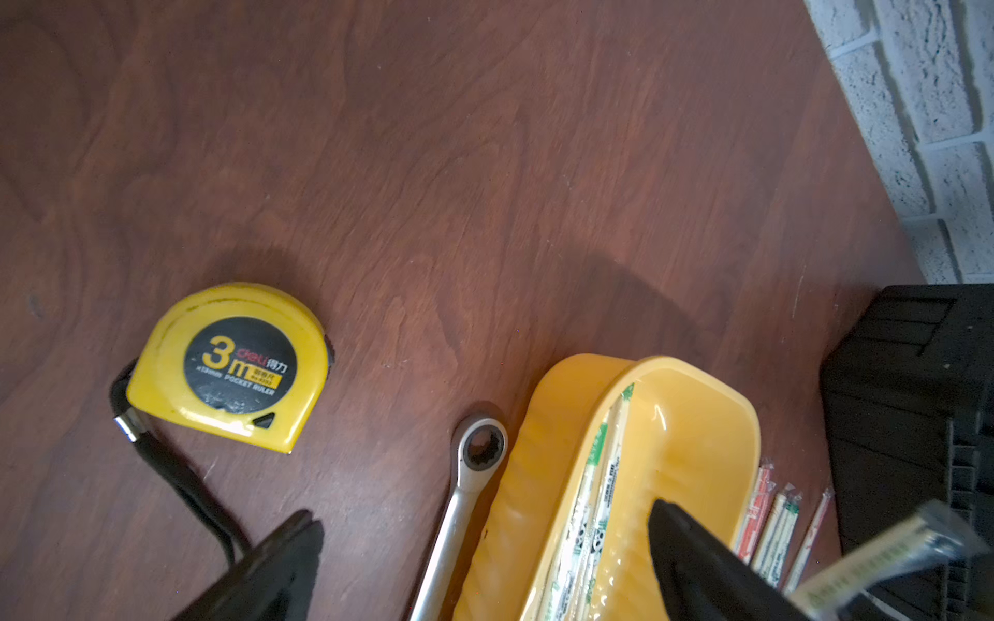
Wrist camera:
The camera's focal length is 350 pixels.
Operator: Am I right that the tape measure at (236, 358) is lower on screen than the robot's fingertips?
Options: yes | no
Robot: no
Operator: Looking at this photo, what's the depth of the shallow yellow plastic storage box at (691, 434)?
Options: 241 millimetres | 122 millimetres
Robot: 241 millimetres
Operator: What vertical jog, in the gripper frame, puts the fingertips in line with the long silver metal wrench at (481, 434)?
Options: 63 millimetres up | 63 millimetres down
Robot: 63 millimetres down
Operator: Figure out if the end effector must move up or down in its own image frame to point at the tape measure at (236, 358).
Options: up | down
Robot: up
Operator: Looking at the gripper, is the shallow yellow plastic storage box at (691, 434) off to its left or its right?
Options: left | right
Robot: right
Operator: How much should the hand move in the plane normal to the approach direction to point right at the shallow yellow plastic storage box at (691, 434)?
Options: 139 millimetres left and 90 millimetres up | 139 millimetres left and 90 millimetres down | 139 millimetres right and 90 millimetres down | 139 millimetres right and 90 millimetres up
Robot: 139 millimetres right and 90 millimetres down
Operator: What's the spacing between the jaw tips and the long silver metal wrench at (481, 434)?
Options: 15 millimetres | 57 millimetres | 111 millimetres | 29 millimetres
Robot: 111 millimetres
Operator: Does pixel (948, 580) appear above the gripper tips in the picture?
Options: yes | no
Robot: no
